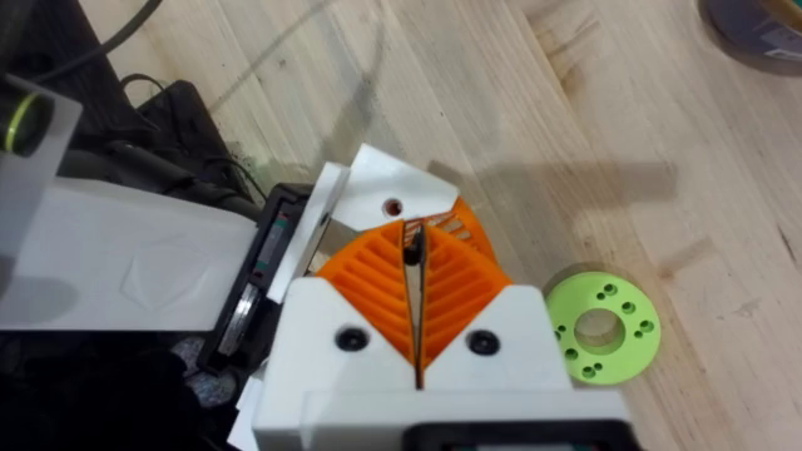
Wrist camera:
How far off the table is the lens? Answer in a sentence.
The camera is at 389 mm.
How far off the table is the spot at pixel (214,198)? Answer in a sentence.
Its height is 173 mm.
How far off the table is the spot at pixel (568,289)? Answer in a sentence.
Its height is 16 mm.
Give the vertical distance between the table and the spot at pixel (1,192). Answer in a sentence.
It's 276 mm up.
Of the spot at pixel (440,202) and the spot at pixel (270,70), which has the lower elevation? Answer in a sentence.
The spot at pixel (270,70) is lower.
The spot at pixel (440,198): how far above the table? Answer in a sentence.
Its height is 172 mm.
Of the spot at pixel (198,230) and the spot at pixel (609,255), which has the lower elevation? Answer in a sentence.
The spot at pixel (609,255) is lower.
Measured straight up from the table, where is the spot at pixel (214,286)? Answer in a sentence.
It's 201 mm up.
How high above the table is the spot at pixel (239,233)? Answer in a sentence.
Its height is 194 mm.
